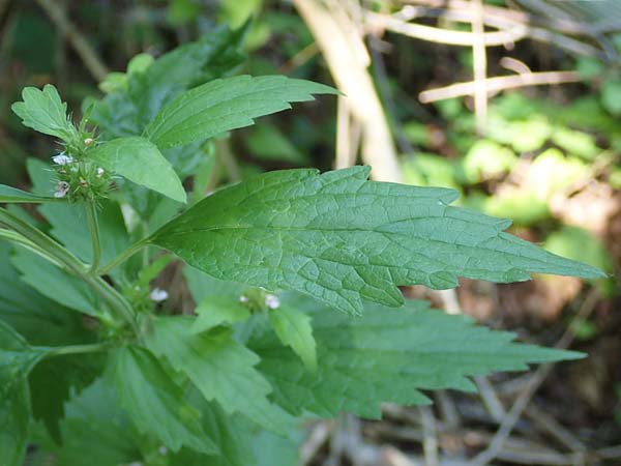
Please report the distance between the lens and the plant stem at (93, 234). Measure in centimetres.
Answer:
Around 19.6 centimetres.
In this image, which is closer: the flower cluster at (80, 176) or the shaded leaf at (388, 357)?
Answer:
the flower cluster
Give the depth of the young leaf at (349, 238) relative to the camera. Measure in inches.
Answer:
Roughly 7.3 inches.
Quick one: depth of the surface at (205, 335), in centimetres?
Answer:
22.6 centimetres, roughly.
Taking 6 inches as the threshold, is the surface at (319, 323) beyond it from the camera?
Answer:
Yes
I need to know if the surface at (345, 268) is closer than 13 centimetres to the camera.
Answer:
No
